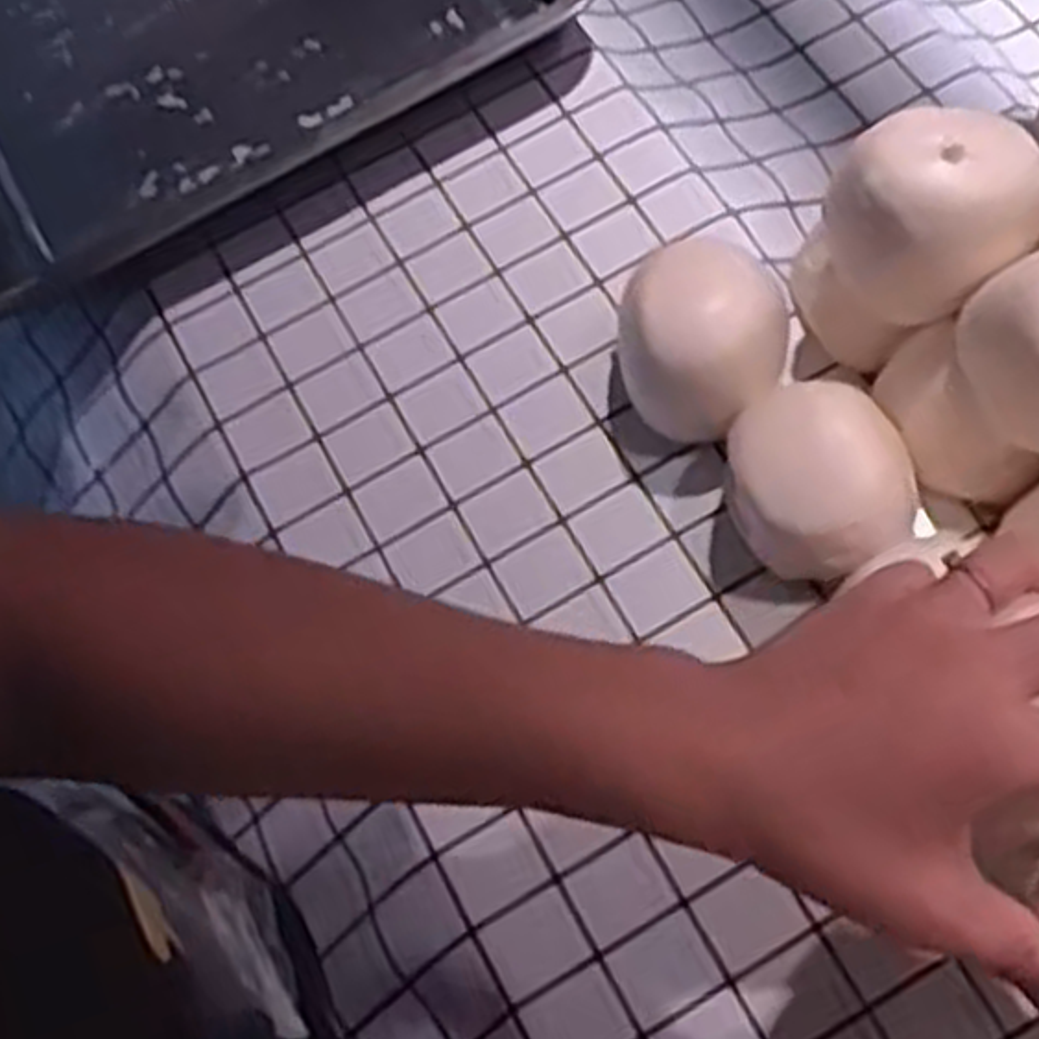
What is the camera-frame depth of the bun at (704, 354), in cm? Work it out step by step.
Edge pixels: (704, 235), (704, 446)
Real size across the view ≈ 9.9 cm
Size in the image = 446 − 235 = 211 px
Focal length ≈ 1430 px
Distance = focal length × real size ÷ size in the image = 1430 × 9.9 ÷ 211 = 67.1 cm
